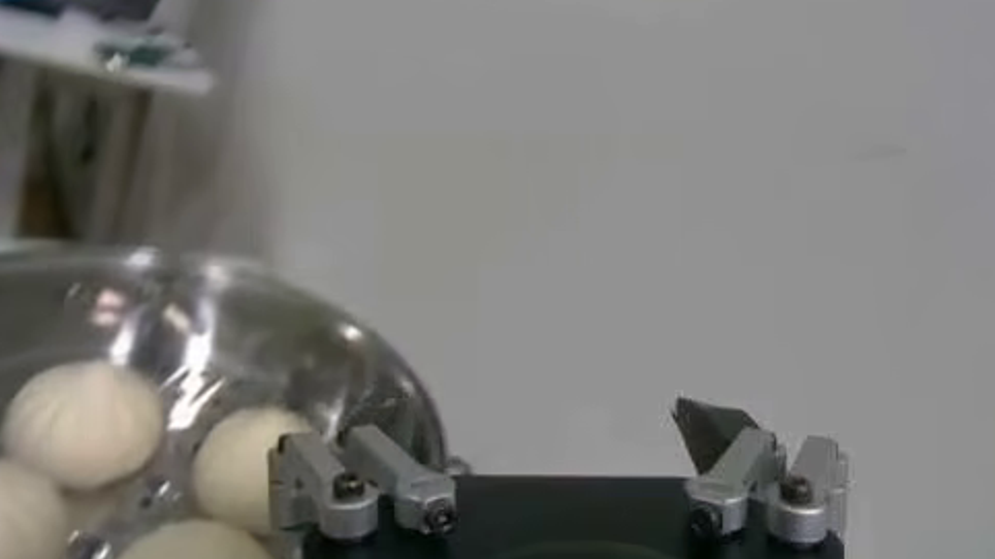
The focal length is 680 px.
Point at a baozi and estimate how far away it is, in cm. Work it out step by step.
Location: (85, 419)
Edges: (25, 385), (148, 457)
Size in pixels = √((148 - 25)² + (457 - 385)²) = 143 px
True size ≈ 7.4 cm
Depth = focal length · true size / size in pixels = 680 · 7.4 / 143 = 35.2 cm
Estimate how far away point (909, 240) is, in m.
0.358
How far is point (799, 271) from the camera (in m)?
0.401
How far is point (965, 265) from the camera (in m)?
0.337
